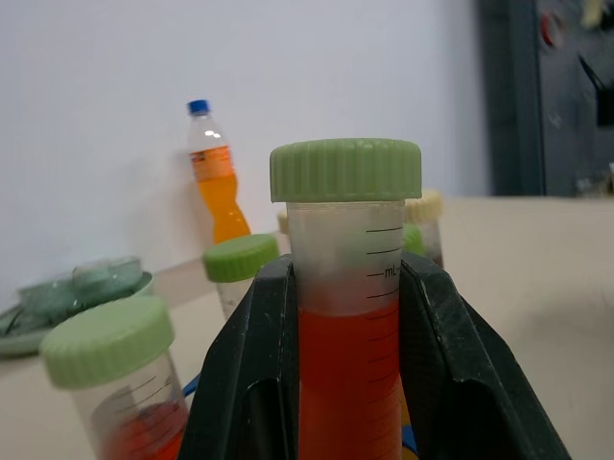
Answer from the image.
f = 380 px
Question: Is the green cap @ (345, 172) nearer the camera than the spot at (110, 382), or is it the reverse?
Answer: Of the green cap @ (345, 172) and the spot at (110, 382), the camera is closer to the green cap @ (345, 172).

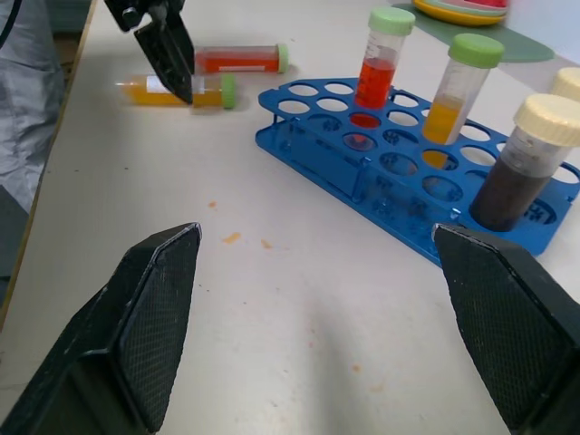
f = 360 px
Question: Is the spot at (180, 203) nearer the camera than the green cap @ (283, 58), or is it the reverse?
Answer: Of the spot at (180, 203) and the green cap @ (283, 58), the camera is closer to the spot at (180, 203).

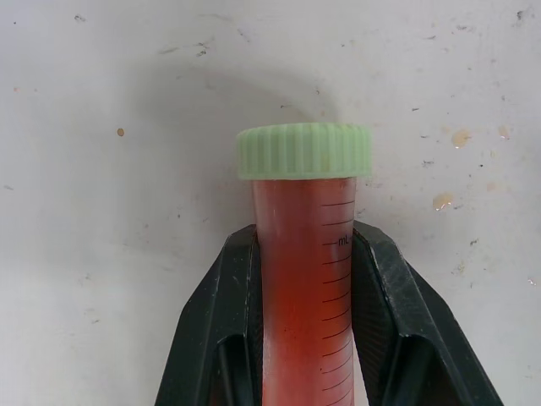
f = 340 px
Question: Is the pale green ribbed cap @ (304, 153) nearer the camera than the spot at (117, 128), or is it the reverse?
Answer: Of the pale green ribbed cap @ (304, 153) and the spot at (117, 128), the camera is closer to the pale green ribbed cap @ (304, 153).

